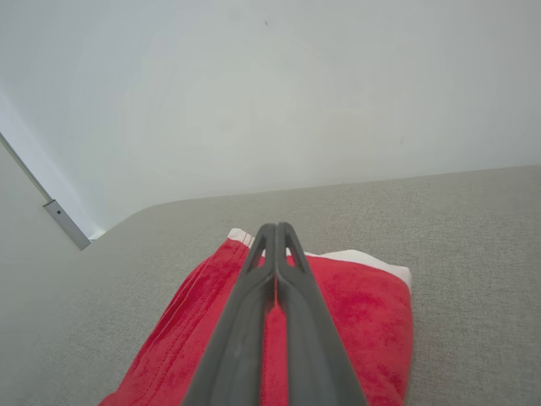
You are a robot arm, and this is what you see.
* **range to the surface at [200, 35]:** 552mm
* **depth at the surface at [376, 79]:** 462mm
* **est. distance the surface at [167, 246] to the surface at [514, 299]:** 416mm
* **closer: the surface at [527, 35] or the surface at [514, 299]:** The surface at [514, 299]
